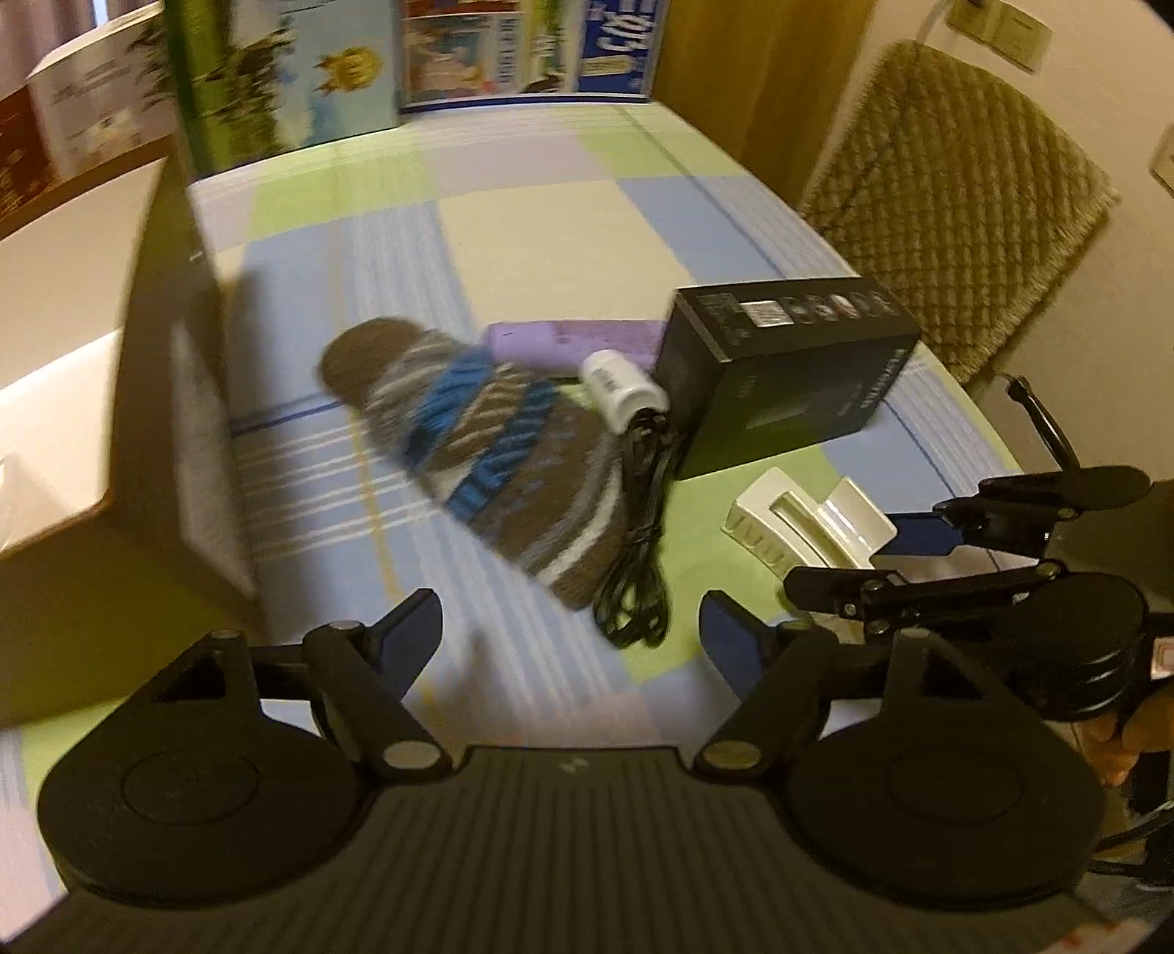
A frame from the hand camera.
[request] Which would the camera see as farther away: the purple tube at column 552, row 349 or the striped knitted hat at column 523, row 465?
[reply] The purple tube
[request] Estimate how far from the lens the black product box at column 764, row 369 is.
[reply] About 20.3 cm
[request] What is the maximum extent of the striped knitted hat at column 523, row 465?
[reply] About 13.7 cm
